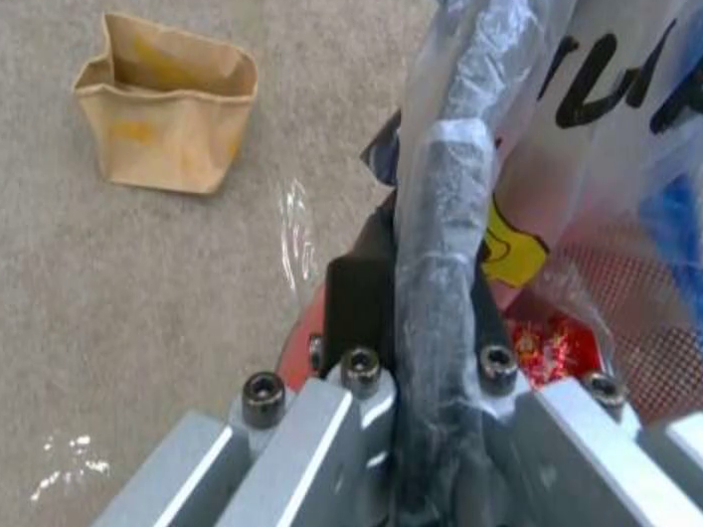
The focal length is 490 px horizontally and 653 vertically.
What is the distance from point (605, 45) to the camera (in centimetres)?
13.6

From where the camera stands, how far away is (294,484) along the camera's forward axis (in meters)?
0.074

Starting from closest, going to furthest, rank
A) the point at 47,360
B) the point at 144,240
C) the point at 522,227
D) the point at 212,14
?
1. the point at 522,227
2. the point at 47,360
3. the point at 144,240
4. the point at 212,14

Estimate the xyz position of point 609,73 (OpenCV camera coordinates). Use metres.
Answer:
(0.076, -0.042, 0.141)

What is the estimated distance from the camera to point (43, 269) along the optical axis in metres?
0.445

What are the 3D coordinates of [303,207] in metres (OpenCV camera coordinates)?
(-0.053, -0.047, 0.540)

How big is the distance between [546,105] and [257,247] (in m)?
0.393

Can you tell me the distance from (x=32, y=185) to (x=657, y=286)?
0.520 m

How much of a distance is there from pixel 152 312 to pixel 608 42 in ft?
1.383

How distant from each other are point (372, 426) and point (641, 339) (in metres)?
0.191

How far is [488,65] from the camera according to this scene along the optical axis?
10.7 centimetres

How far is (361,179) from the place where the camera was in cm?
57.4

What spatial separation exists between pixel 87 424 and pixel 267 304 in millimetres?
175

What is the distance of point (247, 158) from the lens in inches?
21.35

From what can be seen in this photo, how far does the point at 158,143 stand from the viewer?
1.599 feet

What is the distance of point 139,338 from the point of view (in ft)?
1.463

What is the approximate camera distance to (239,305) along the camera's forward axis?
0.481 meters

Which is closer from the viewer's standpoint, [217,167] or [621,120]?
[621,120]

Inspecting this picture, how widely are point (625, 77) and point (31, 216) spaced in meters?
0.501

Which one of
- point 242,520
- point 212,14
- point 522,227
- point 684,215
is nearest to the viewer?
point 242,520

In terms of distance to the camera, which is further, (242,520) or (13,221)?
(13,221)

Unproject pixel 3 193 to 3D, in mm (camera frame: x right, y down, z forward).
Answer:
(-334, -51, 462)
